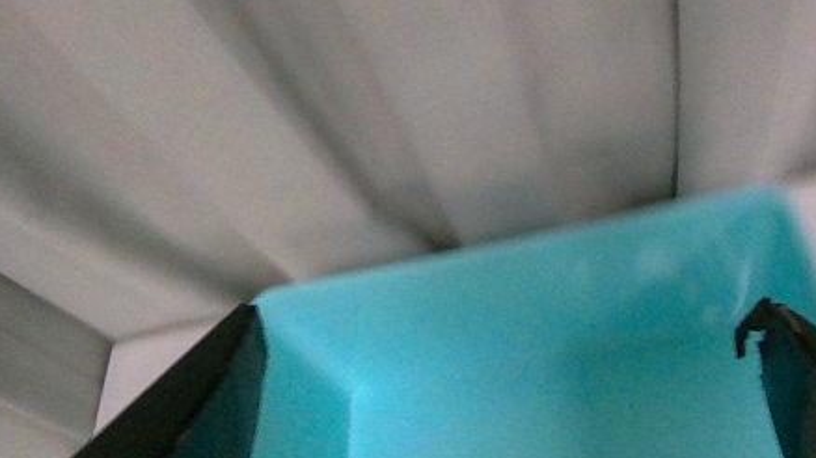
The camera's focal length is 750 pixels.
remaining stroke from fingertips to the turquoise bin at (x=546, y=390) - 19 centimetres
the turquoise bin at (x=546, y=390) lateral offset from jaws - 5 centimetres to the right
